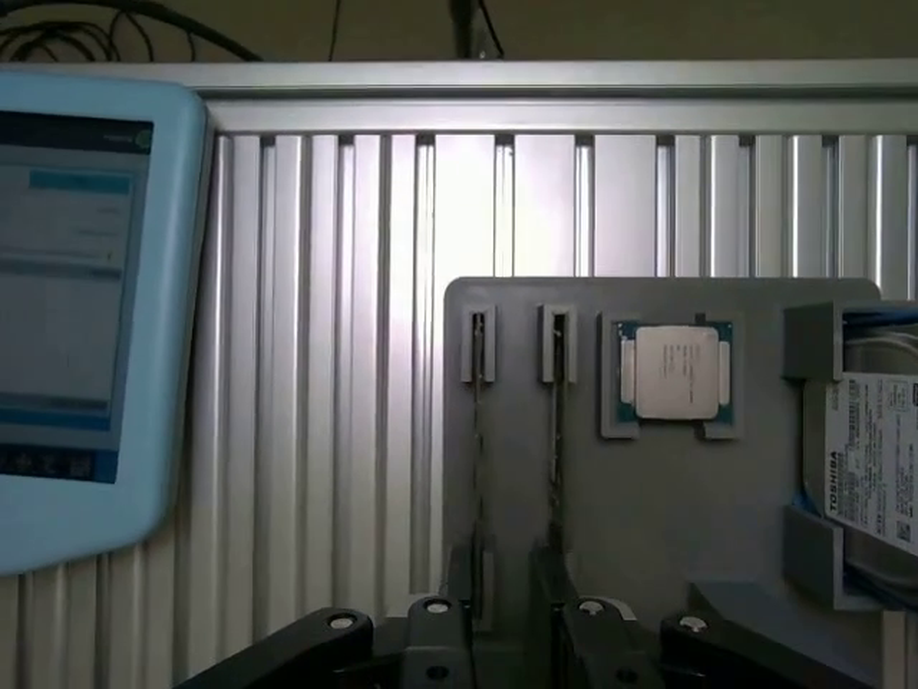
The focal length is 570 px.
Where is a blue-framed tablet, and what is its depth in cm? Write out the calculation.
Location: (103, 157)
Endpoints: (105, 79), (105, 550)
Size in pixels = 550 - 79 = 471 px
True size: about 21.2 cm
Depth = focal length * true size / size in pixels = 570 * 21.2 / 471 = 25.7 cm
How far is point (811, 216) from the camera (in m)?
0.275
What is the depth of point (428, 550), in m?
0.279
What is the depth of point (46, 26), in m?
1.175
